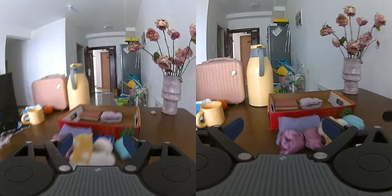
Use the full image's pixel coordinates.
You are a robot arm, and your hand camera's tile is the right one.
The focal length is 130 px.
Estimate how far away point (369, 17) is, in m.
0.71
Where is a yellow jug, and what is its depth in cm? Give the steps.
Pixel: (259, 78)
Opposite edges: (257, 44), (262, 106)
Span in the image = √((262 - 257)² + (106 - 44)²) = 62 px
Physical span ≈ 30.8 cm
Distance = focal length · physical span / span in the image = 130 · 30.8 / 62 = 64.6 cm
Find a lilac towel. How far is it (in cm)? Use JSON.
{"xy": [311, 103], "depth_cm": 58.6}
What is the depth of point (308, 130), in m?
0.34
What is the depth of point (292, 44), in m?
3.01
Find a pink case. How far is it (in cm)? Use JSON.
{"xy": [218, 78], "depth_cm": 60.8}
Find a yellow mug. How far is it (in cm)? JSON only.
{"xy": [211, 113], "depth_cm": 42.6}
